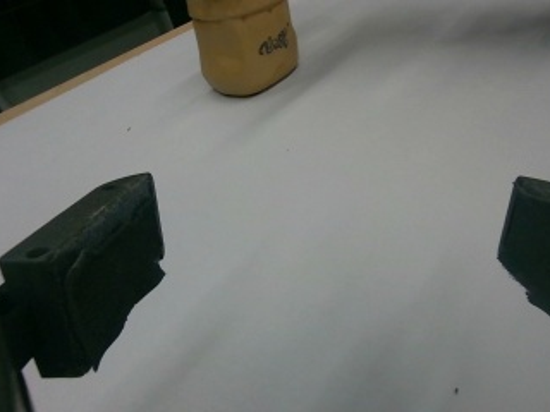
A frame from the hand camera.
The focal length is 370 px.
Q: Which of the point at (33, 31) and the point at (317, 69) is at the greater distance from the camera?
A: The point at (33, 31), it's more distant.
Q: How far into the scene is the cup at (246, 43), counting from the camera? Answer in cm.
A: Estimated at 27.9 centimetres.
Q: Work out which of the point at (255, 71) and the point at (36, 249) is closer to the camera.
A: Pretty sure it's the point at (36, 249).
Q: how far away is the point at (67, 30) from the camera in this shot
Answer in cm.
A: 156.2 centimetres from the camera.
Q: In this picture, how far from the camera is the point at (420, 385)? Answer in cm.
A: It's roughly 12.4 centimetres from the lens.
